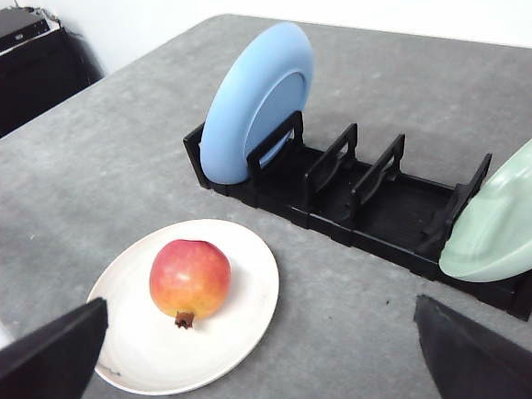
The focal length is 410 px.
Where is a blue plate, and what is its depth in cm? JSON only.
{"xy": [265, 86], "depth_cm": 42.3}
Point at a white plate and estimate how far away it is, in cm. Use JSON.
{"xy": [150, 358], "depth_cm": 38.8}
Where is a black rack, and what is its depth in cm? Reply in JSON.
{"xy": [395, 215], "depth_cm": 46.1}
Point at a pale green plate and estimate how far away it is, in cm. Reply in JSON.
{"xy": [507, 197], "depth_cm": 40.6}
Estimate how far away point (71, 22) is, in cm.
160.3
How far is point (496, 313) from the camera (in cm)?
36.5
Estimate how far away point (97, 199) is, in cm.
59.5
